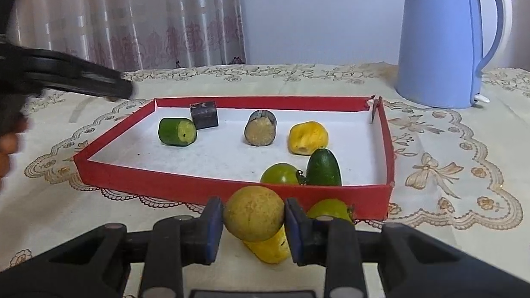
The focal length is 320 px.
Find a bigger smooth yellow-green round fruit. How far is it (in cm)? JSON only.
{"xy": [254, 213], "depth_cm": 12.5}
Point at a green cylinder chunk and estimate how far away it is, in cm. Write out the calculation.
Pixel: (177, 132)
Opposite edges: (158, 132), (196, 132)
Size in pixels = 196 − 158 = 38 px
Physical size ≈ 4.7 cm
Distance = focal length × physical size / size in pixels = 320 × 4.7 / 38 = 39.6 cm
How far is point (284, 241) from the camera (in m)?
0.20
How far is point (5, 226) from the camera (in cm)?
24.5
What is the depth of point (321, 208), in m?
0.22
